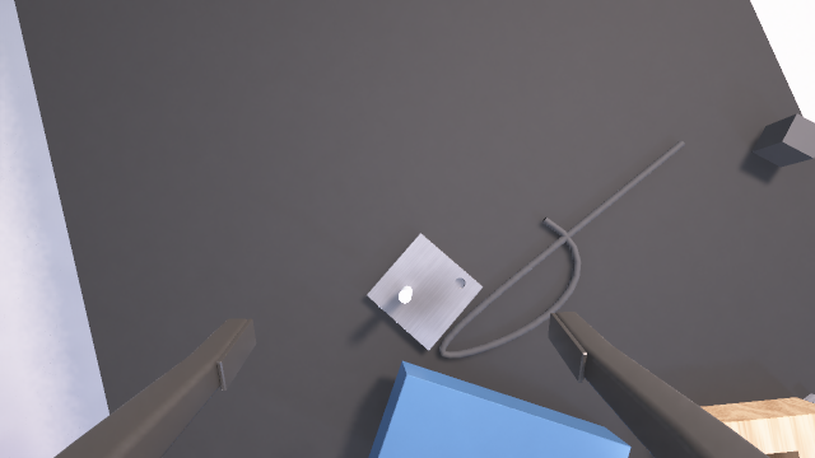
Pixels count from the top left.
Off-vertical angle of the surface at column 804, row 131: 90 deg
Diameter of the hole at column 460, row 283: 9mm
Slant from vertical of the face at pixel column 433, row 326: 90 deg
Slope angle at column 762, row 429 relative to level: 0 deg
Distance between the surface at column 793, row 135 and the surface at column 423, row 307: 339mm
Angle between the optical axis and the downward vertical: 6 deg
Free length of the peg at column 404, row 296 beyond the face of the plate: 54mm
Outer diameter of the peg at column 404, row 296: 9mm
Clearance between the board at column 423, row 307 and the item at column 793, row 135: 273mm
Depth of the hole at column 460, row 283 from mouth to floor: 5mm
